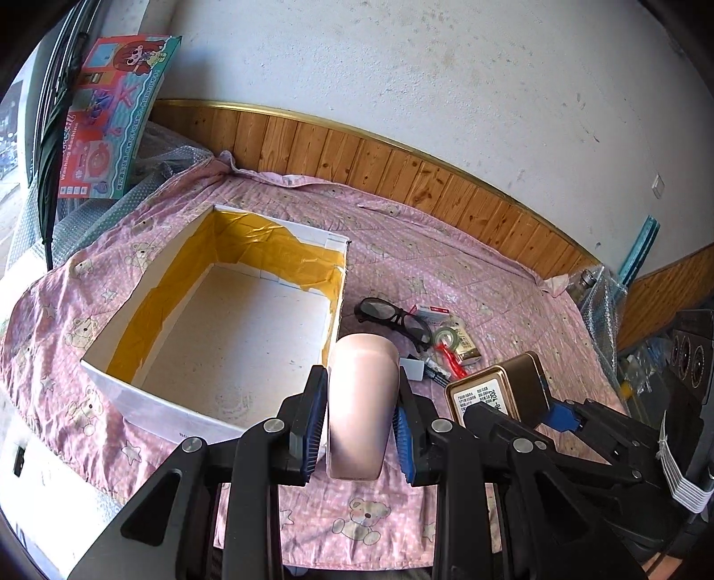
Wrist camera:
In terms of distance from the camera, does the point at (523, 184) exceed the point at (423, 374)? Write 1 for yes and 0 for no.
1
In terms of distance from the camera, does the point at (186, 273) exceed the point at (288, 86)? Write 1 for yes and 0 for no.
0
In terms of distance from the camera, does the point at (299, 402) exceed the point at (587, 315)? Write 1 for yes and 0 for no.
0
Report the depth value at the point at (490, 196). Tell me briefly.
Looks like 72.8 centimeters.
